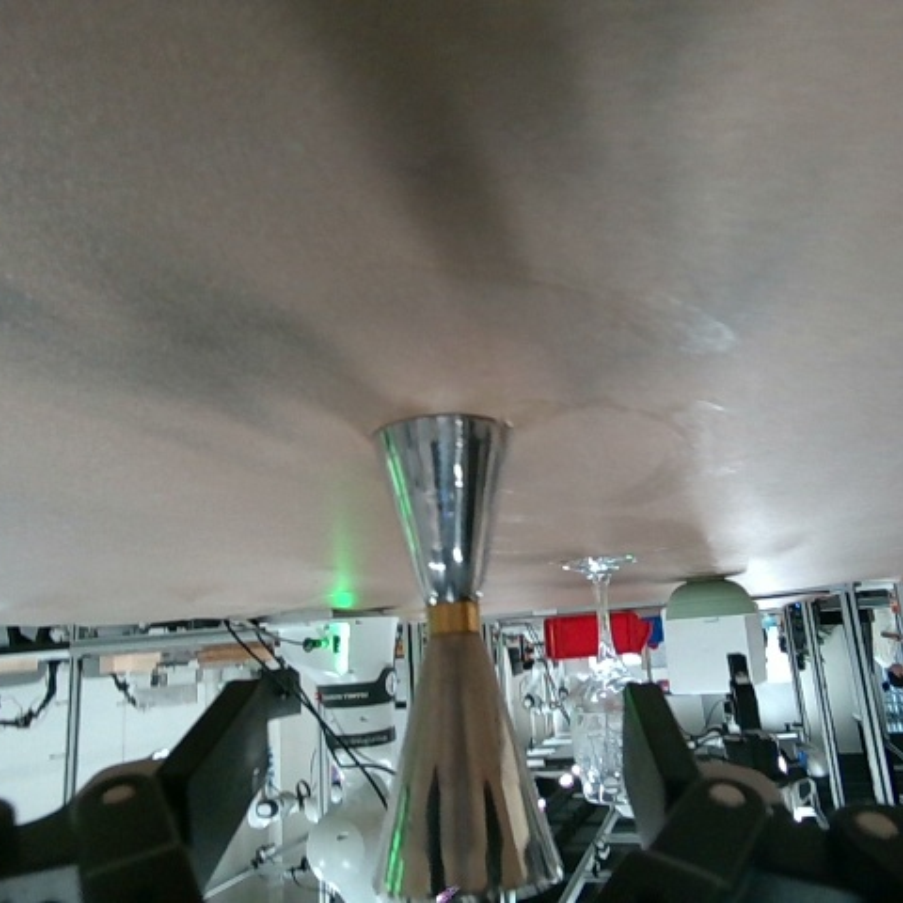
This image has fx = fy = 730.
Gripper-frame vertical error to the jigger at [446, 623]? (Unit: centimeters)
1.4 cm up
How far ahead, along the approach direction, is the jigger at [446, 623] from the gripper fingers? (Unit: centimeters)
3.6 cm
